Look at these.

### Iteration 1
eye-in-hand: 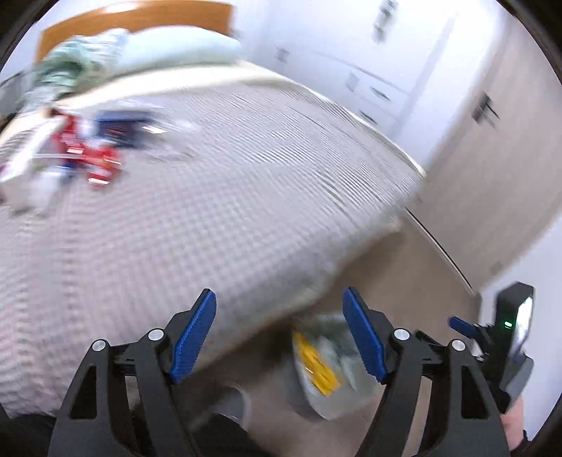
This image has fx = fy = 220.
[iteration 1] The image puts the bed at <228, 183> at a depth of 31 centimetres.
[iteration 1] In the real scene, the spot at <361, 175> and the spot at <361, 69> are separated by 123 centimetres, point to point.

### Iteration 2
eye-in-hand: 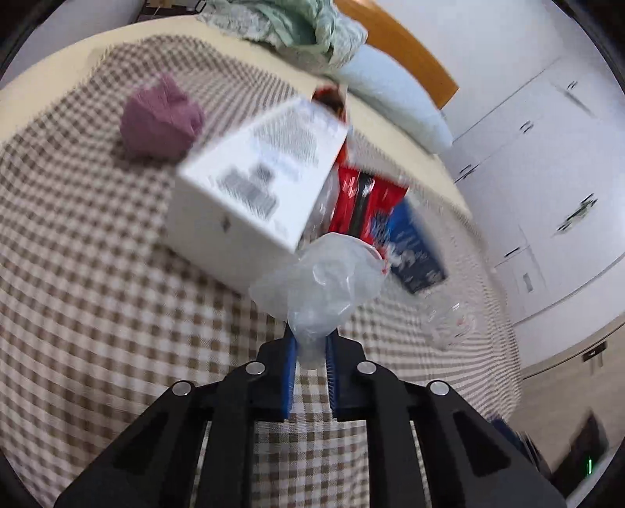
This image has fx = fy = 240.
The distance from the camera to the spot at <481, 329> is 45 centimetres.
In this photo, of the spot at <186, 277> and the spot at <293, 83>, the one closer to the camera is the spot at <186, 277>.
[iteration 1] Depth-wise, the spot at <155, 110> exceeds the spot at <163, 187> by 17 centimetres.
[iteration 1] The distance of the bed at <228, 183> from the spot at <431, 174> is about 129 centimetres.
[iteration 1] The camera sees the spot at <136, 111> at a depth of 30 centimetres.
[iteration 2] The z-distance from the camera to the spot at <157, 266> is 13 centimetres.
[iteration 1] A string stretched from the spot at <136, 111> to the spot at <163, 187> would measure 21 centimetres.
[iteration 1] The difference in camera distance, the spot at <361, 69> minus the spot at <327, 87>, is -28 centimetres.
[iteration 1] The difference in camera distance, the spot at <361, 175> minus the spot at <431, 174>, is -58 centimetres.
